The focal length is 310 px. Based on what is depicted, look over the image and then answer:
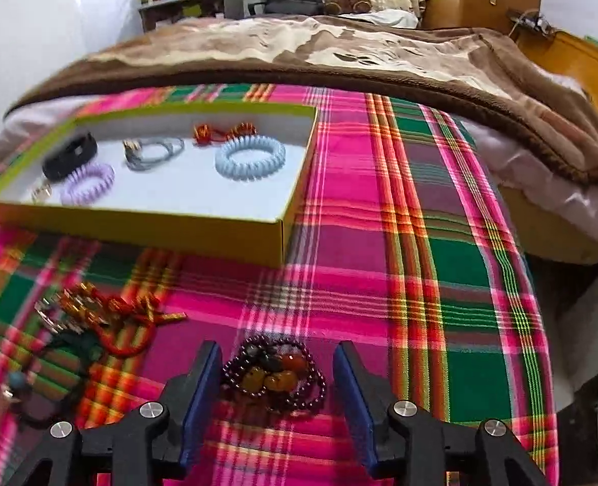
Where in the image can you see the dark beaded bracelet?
(278, 377)

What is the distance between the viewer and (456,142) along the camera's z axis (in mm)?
281

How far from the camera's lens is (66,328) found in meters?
0.132

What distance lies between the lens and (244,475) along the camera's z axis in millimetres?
96

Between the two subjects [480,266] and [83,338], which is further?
[480,266]

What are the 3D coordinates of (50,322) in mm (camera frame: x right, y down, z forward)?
(-140, 42, 132)

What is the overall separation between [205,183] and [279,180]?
0.054 metres

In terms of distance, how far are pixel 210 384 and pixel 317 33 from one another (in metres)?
1.288

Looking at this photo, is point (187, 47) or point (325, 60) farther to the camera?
point (187, 47)

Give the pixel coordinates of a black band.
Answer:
(69, 153)

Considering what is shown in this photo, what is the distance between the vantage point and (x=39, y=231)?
0.185 m

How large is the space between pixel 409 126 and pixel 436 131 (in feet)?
0.097

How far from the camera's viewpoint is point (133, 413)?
6.5 centimetres

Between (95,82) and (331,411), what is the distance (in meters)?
0.745

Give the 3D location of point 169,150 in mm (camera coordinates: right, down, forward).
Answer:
(-111, -83, 249)

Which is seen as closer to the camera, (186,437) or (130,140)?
(186,437)

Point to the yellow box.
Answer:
(146,230)

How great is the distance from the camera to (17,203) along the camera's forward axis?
162 millimetres

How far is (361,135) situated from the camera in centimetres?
27.6

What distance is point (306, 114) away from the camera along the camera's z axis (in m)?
0.249

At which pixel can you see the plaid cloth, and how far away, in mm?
(379,235), 187 mm
